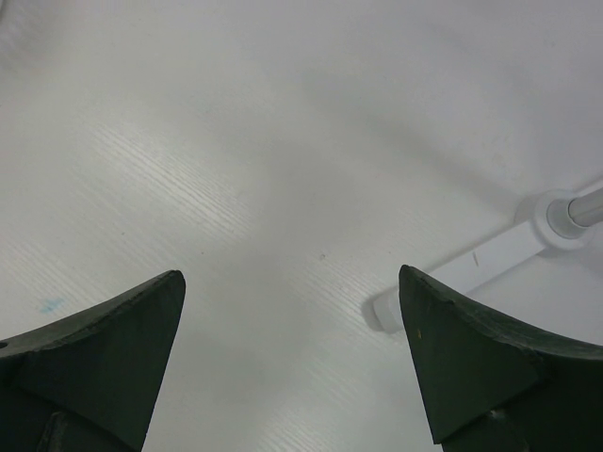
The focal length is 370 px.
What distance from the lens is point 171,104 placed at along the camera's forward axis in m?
0.335

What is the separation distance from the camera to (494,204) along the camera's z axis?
0.343 m

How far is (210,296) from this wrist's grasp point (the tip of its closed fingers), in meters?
0.175

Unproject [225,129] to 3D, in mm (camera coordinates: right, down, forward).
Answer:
(-70, -89, 335)

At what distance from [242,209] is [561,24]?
0.388 meters

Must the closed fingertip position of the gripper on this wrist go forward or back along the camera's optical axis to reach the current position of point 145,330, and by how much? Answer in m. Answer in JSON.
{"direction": "back", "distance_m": 0.036}

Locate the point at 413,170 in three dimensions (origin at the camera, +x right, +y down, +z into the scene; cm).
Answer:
(10.1, -5.3, 34.2)

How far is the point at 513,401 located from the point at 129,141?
338mm

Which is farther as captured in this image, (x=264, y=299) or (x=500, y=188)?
(x=500, y=188)

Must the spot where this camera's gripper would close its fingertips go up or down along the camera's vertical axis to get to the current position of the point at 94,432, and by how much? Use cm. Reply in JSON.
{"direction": "down", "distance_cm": 2.8}

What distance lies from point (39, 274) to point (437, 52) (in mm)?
415

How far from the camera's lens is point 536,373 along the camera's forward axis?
0.062 m

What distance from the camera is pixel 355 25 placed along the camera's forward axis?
0.368m

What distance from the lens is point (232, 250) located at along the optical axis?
314 mm

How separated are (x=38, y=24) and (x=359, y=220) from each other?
1.135 feet

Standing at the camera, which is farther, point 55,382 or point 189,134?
point 189,134

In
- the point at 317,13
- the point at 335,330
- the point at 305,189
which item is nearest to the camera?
the point at 335,330

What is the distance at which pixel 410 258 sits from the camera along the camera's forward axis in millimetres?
325

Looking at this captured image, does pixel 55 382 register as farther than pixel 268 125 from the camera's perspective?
No

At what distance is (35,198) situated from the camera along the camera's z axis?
12.15 inches

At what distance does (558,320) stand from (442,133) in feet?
0.649

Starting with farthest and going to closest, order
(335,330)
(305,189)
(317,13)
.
(317,13) → (305,189) → (335,330)

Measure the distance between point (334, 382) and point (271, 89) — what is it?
0.866 ft

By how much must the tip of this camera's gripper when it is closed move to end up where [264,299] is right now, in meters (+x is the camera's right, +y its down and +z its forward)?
(-0.027, 0.040, 0.159)

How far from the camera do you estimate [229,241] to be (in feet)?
1.034

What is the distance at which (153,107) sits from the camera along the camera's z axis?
33.3cm

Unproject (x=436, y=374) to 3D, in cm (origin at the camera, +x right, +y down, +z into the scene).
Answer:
(3.9, 4.3, 10.8)
